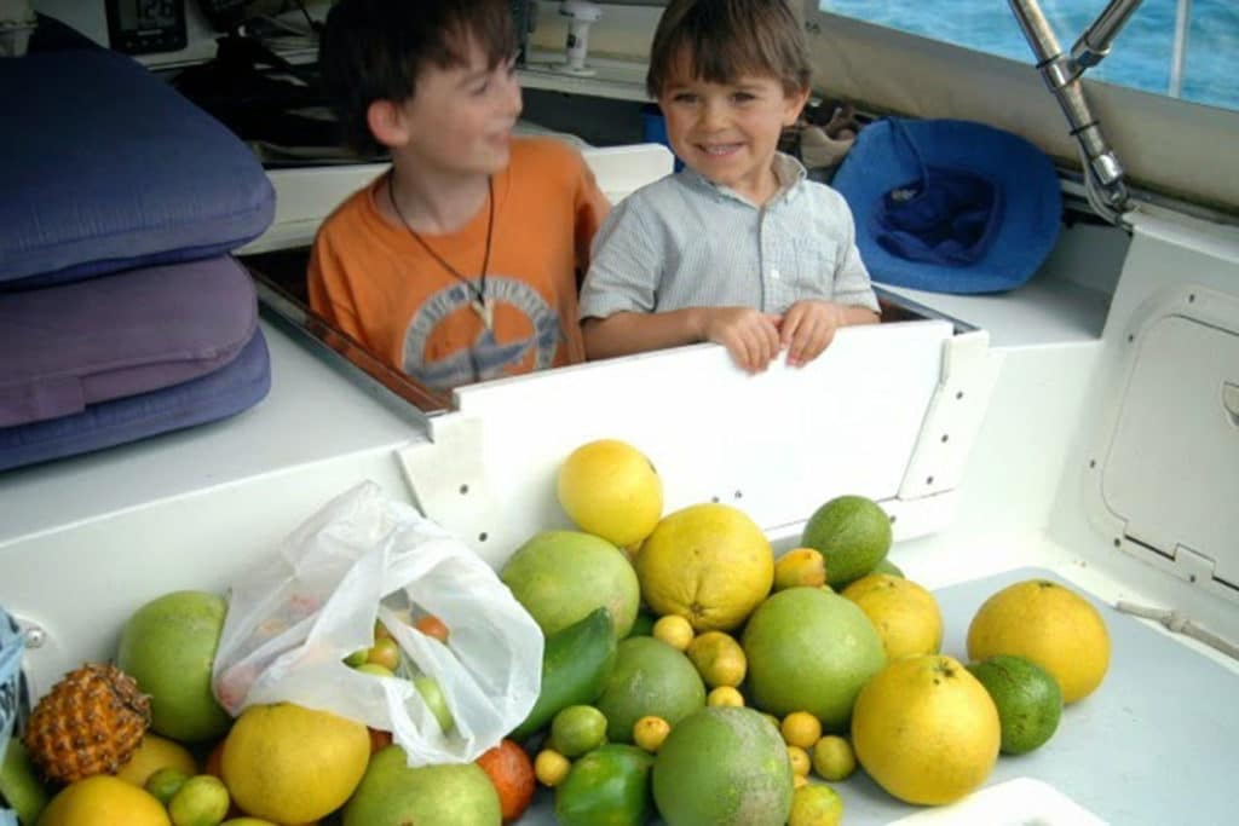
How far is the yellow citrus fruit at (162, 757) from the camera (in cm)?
92.5
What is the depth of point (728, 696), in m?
1.02
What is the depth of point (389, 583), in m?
0.93
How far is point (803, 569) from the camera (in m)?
1.13
